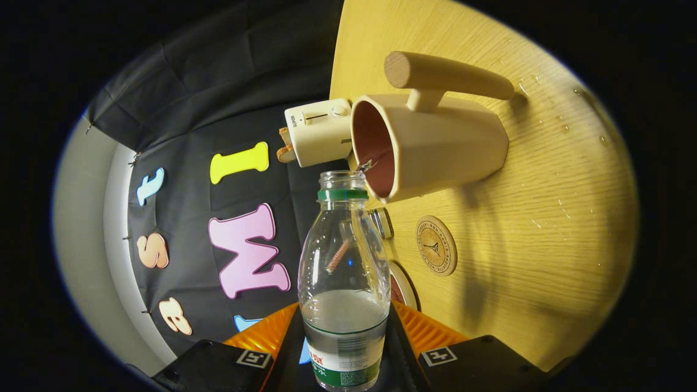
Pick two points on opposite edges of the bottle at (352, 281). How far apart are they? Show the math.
True size ≈ 5.5 cm
Endpoints: (297, 284), (390, 279)
Apparent size = √((390 - 297)² + (284 - 279)²) = 93 px
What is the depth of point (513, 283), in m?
0.135
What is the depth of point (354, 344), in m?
0.099
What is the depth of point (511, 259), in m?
0.137
